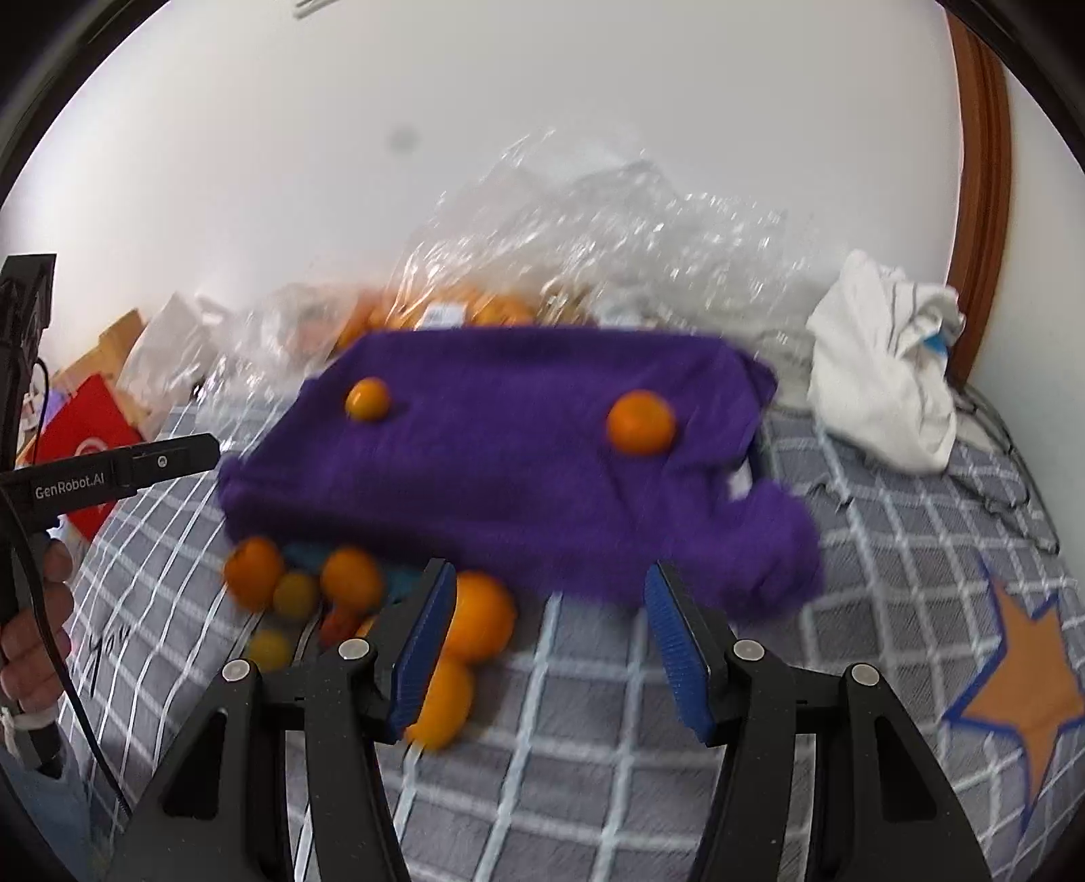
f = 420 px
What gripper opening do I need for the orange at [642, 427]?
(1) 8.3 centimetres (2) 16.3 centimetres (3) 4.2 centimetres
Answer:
(3)
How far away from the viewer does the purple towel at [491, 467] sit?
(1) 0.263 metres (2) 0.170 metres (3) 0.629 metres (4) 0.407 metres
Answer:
(1)
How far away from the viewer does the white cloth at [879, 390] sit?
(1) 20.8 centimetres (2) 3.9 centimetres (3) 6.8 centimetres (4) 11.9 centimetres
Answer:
(1)
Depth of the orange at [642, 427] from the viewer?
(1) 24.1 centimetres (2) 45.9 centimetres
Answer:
(1)
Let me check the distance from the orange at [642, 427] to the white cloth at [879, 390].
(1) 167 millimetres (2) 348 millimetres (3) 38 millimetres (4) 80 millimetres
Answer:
(1)
